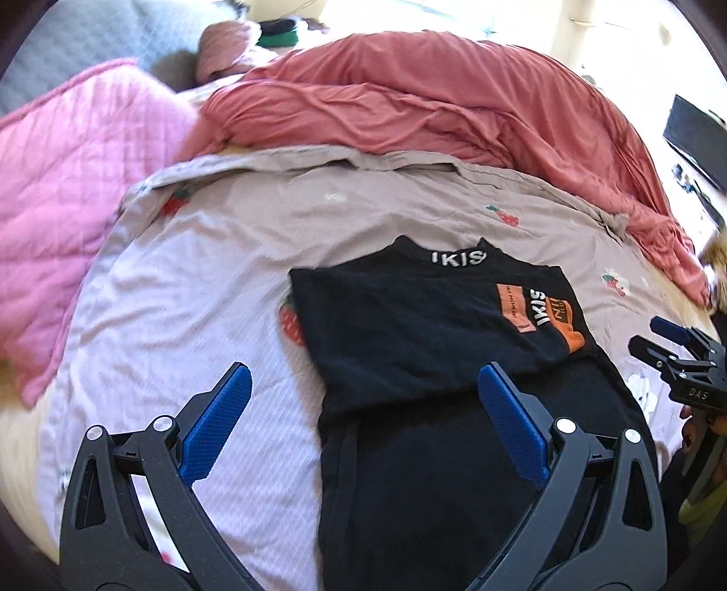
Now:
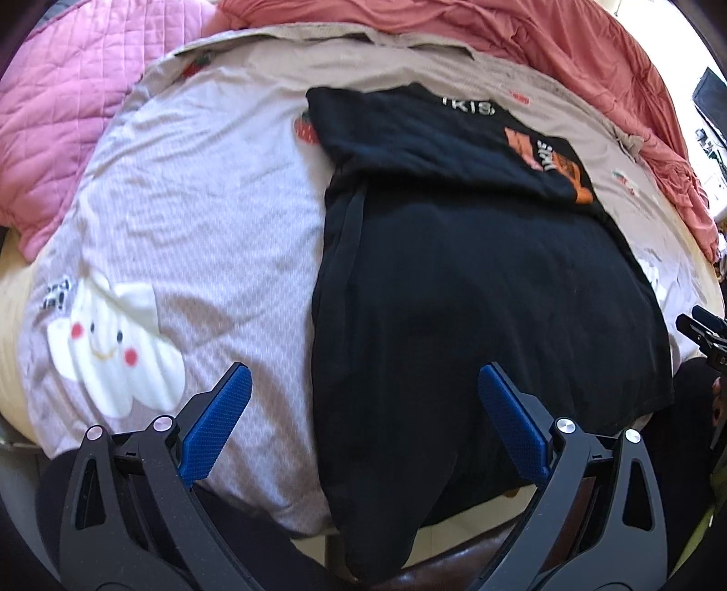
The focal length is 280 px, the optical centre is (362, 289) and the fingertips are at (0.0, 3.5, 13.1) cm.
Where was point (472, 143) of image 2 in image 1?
[464, 326]
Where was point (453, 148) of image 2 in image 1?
[444, 344]
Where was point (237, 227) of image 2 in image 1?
[238, 459]
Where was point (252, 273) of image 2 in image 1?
[262, 509]
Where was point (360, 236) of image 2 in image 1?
[356, 480]
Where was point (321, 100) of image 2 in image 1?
[305, 290]
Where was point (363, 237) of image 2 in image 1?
[359, 479]
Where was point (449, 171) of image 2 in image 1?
[441, 383]
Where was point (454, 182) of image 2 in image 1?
[445, 395]
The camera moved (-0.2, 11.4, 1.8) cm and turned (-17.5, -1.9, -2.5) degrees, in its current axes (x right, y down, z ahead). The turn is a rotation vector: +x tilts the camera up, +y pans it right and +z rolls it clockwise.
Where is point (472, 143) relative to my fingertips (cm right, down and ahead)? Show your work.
Same point in image 1: (464, 326)
Lens distortion: too large to triangulate
Depth by eye ~ 24.8 cm
Right of the camera ~ 11.4 cm
Down from the camera ~ -15.3 cm
Offset = (right, down, depth) - fingertips = (11.4, -15.3, 24.8) - (0.0, 3.5, 13.1) = (11.4, -18.8, 11.7) cm
Would the fingertips close on that exact spot? no
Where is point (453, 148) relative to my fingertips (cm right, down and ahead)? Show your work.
Same point in image 1: (444, 344)
Lens distortion: too large to triangulate
Depth by eye ~ 23.2 cm
Right of the camera ~ 8.6 cm
Down from the camera ~ -13.4 cm
Offset = (right, down, depth) - fingertips = (8.6, -13.4, 23.2) - (0.0, 3.5, 13.1) = (8.6, -16.9, 10.1) cm
Would the fingertips close on that exact spot? no
